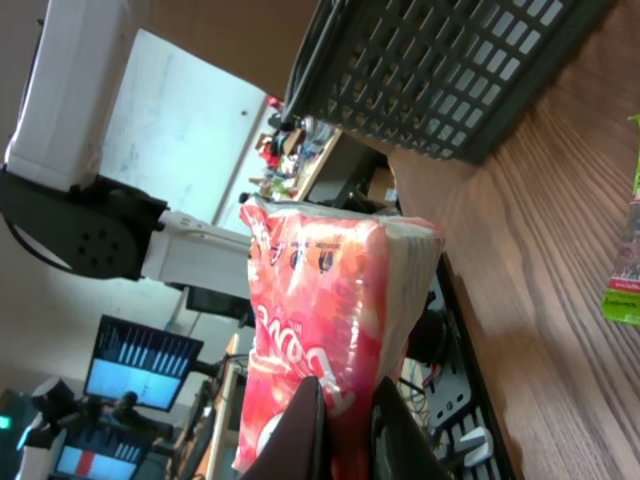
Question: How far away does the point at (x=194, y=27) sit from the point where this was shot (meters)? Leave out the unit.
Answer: 0.854

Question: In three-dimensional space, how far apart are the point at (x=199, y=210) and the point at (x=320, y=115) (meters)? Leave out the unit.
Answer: 2.618

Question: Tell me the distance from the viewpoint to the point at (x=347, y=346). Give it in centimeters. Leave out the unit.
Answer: 8.9

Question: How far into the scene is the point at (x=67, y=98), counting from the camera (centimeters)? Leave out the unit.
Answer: 34.3

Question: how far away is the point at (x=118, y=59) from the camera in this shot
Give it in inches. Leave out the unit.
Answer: 14.0

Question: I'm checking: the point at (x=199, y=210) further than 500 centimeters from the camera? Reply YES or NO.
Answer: NO

